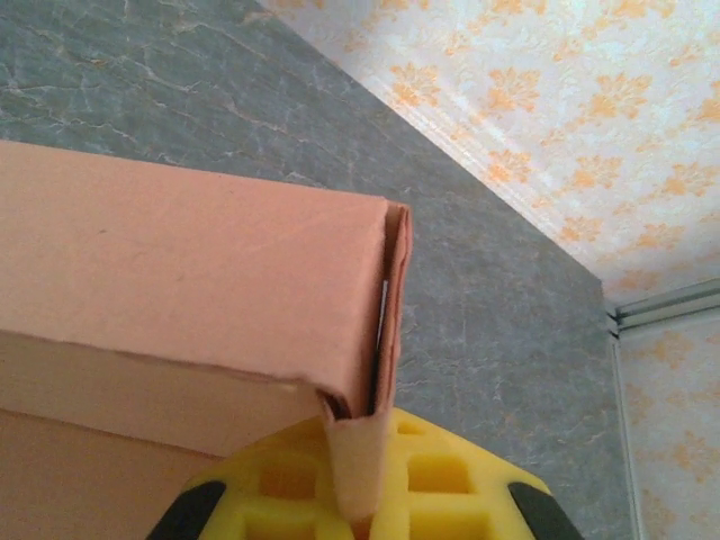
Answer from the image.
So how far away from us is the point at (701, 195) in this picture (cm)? 47.9 cm.
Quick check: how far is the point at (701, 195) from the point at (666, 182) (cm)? 4.4 cm.
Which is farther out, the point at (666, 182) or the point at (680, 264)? The point at (680, 264).
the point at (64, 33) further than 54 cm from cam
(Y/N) N.
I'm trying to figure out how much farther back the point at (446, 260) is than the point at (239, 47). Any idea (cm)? 6.6 cm.
